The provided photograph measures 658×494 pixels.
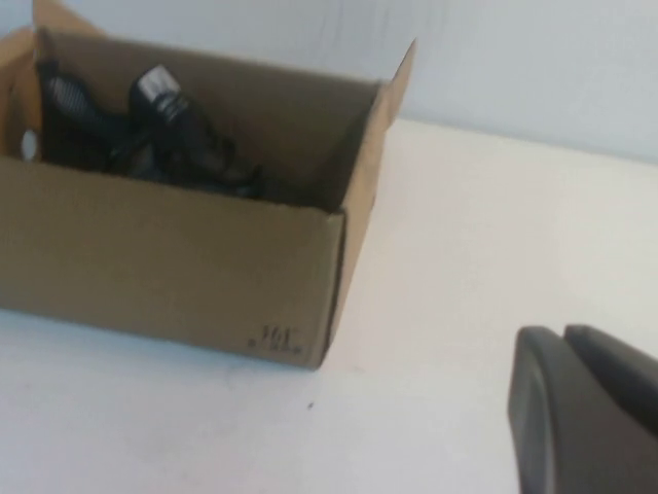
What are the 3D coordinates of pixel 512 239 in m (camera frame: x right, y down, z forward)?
(0.182, -0.014, 0.586)

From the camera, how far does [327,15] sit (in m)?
0.732

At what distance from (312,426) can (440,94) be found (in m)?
0.496

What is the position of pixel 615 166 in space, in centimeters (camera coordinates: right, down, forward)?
(34.9, -10.4, 73.8)

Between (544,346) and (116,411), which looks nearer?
(544,346)

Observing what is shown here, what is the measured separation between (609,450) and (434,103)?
723 millimetres

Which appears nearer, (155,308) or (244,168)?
(155,308)

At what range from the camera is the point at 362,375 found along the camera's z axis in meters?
0.426

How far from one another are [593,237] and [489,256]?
12.1 cm

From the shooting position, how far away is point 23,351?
41.5 cm

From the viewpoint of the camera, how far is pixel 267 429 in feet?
1.252

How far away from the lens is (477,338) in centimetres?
46.8

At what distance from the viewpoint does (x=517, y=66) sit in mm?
717

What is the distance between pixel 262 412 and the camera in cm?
39.2

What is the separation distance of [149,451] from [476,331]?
25.1 centimetres

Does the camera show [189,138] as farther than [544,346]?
Yes

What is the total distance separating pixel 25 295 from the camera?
434 mm

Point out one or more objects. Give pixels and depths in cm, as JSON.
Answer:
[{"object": "shoe", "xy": [154, 122], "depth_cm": 50.3}, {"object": "box", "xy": [175, 278], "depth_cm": 39.9}]
